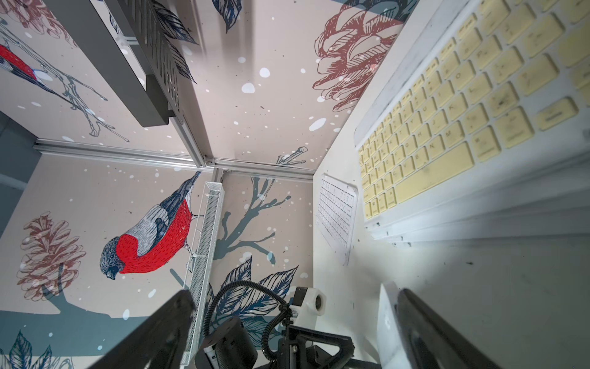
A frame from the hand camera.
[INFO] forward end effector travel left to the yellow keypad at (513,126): 6 centimetres
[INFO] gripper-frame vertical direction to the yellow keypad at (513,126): Up
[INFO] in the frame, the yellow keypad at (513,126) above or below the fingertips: Above
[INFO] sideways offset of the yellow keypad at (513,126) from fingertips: Right: 13 centimetres
